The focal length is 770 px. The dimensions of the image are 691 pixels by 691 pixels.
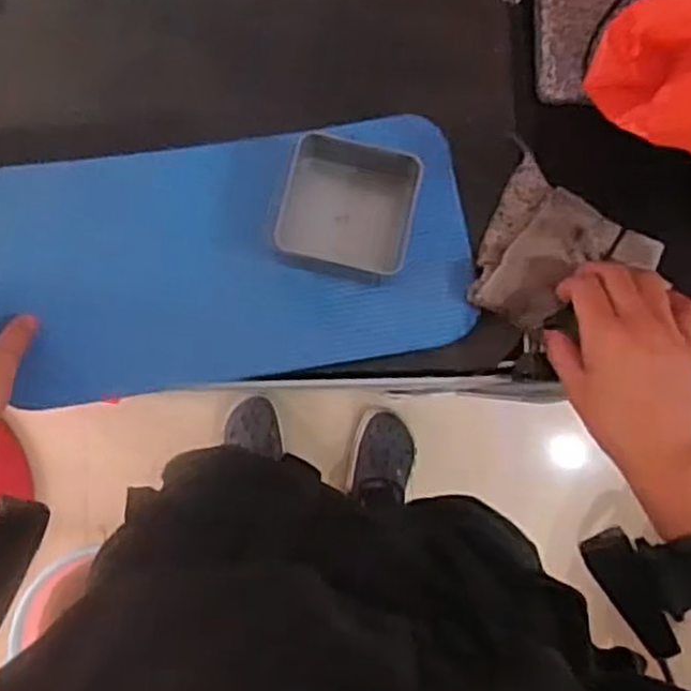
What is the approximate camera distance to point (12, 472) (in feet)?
4.585

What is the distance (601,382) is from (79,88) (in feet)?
1.403

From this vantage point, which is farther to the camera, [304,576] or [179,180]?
[179,180]

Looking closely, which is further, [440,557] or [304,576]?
[440,557]

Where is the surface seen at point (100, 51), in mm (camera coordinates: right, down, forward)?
(-188, -225, 569)

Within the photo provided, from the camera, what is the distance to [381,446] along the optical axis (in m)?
1.472

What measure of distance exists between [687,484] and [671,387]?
5.7 cm

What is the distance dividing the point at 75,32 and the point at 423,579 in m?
0.458

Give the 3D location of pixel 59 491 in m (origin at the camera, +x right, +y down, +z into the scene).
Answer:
(-0.526, 0.267, 1.418)

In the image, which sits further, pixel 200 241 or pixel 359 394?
pixel 359 394

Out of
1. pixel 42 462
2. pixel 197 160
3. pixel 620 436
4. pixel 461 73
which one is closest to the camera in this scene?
pixel 620 436

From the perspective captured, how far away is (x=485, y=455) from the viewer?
1398 millimetres

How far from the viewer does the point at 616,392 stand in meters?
0.467

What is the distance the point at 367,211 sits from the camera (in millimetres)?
540

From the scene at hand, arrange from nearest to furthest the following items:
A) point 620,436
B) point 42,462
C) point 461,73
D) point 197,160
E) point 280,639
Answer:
point 280,639, point 620,436, point 197,160, point 461,73, point 42,462

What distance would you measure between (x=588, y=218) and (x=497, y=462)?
34.67 inches

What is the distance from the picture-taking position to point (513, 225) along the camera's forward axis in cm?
55.2

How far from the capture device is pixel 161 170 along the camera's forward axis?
0.521 meters

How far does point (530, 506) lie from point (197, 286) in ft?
3.105

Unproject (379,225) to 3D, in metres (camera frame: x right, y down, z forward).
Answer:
(0.024, -0.084, 0.539)

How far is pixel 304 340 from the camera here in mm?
551

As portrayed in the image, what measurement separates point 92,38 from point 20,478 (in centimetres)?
105.4

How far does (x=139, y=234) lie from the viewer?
1.736 feet
